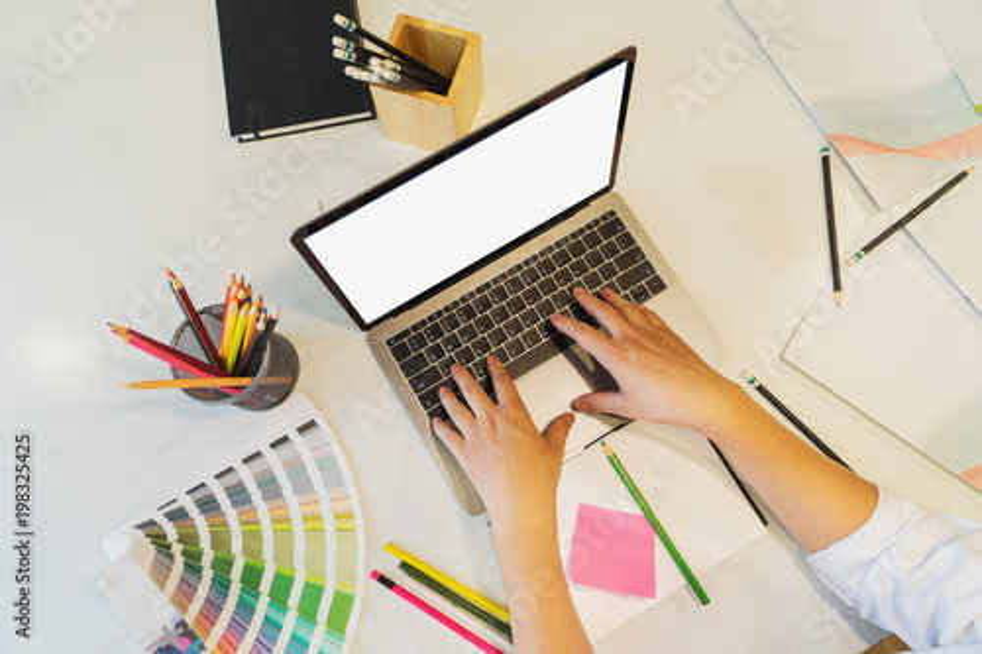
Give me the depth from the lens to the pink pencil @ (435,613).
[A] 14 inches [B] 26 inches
B

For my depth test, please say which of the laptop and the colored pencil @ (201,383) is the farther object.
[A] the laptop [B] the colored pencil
A

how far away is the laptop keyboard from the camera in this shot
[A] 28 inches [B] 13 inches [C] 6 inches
A

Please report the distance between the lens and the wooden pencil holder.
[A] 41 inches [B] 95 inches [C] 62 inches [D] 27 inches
D

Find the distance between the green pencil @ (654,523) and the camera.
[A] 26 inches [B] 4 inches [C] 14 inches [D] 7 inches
A

